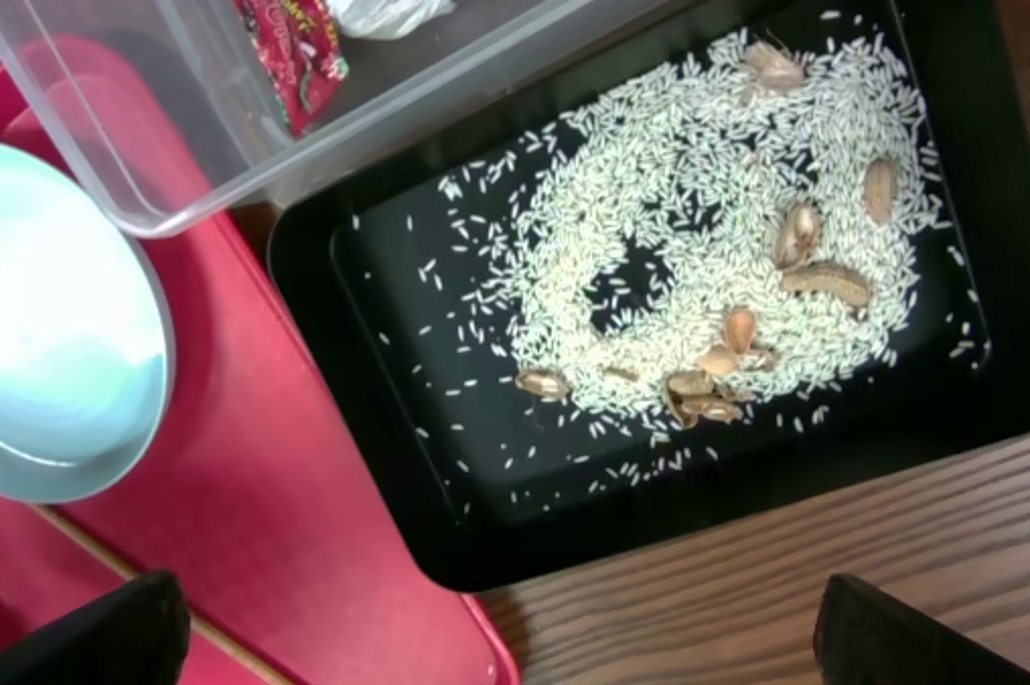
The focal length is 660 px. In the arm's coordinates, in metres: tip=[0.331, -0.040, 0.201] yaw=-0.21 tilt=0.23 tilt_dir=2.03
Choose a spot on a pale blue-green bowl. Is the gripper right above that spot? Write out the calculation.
Pale blue-green bowl: at (17, 333)
Spot straight below the gripper: (570, 327)
Error right in the picture ≈ -0.290 m
Error up in the picture ≈ -0.013 m
Picture right, in the arm's axes = (cos(yaw), sin(yaw)) = (cos(-0.21), sin(-0.21)) = (0.978, -0.208)
Picture up, in the arm's axes = (-sin(yaw), cos(yaw)) = (0.208, 0.978)
Move = error right × picture right + error up × picture up = -0.290 × (0.978, -0.208) + (-0.013) × (0.208, 0.978) = (-0.286, 0.048) m
New position = tip + move = (0.331, -0.040) + (-0.286, 0.048) = (0.045, 0.008) m
Distance to move = √((-0.286)² + 0.048²) = 0.290 m
Lined up (within 0.02 m)? 0.290 ≥ 0.02, so no
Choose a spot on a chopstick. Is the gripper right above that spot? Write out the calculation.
Chopstick: at (71, 529)
Spot straight below the gripper: (570, 327)
Error right in the picture ≈ -0.281 m
Error up in the picture ≈ -0.127 m
Picture right, in the arm's axes = (cos(yaw), sin(yaw)) = (cos(-0.21), sin(-0.21)) = (0.978, -0.208)
Picture up, in the arm's axes = (-sin(yaw), cos(yaw)) = (0.208, 0.978)
Move = error right × picture right + error up × picture up = -0.281 × (0.978, -0.208) + (-0.127) × (0.208, 0.978) = (-0.301, -0.066) m
New position = tip + move = (0.331, -0.040) + (-0.301, -0.066) = (0.030, -0.106) m
Distance to move = √((-0.301)² + (-0.066)²) = 0.308 m
Lined up (within 0.02 m)? 0.308 ≥ 0.02, so no
